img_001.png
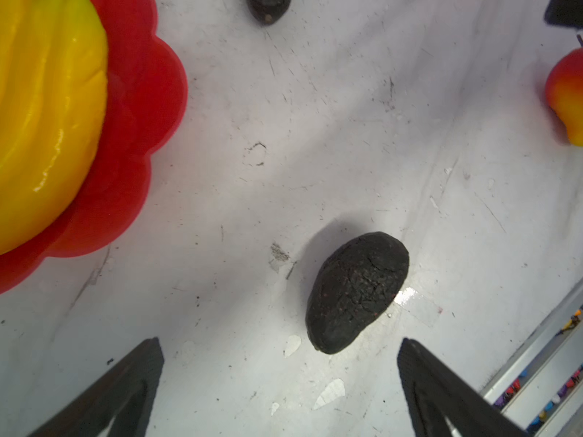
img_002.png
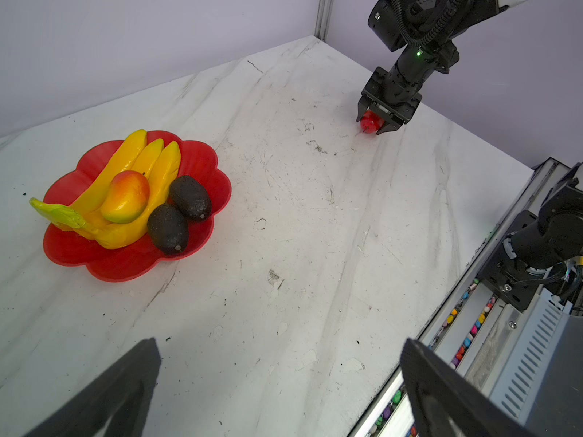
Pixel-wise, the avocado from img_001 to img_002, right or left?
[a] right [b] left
[b] left
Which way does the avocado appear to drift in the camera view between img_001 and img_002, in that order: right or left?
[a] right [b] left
[b] left
